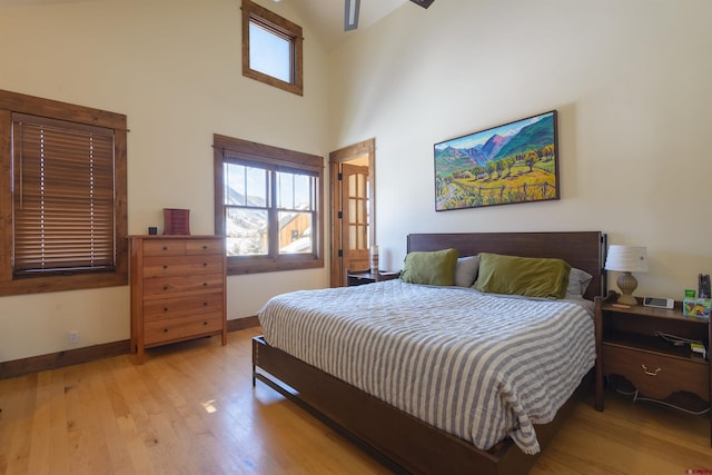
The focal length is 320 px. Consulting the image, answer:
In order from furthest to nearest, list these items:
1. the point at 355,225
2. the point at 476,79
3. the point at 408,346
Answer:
the point at 355,225 > the point at 476,79 > the point at 408,346

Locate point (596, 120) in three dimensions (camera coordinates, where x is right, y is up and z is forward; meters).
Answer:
(1.89, 0.92, 2.54)

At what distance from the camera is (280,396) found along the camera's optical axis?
2309 mm

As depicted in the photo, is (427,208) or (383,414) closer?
(383,414)

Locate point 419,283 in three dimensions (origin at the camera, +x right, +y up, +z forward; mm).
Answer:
(622, -444, 3148)

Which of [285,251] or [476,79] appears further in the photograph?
[285,251]

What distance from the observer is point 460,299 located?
2.39 m

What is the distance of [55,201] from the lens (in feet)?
9.39

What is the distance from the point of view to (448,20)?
3514 millimetres

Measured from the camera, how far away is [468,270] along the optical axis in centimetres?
299

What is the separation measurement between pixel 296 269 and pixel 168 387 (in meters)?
2.33

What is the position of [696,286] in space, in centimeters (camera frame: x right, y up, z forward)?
(227, -33, 215)

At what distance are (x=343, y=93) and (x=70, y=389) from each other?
176 inches

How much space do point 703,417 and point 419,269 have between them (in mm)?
2070

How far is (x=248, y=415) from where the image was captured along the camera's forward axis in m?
2.05

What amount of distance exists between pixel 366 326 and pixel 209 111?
11.0ft

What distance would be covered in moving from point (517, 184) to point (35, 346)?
4.44 m

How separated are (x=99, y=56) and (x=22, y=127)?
942mm

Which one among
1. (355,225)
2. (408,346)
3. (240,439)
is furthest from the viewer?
(355,225)

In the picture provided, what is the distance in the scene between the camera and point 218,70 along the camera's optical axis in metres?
3.87

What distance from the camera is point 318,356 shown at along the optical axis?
188 centimetres

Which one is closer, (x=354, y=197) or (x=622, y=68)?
(x=622, y=68)

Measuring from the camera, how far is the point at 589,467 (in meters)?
1.56
